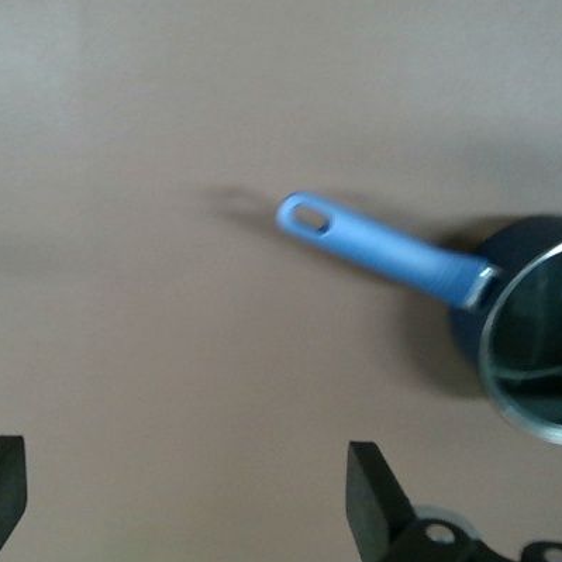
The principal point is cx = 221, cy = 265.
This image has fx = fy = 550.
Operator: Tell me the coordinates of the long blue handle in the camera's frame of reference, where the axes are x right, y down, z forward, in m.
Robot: 0.165, 0.008, 0.387
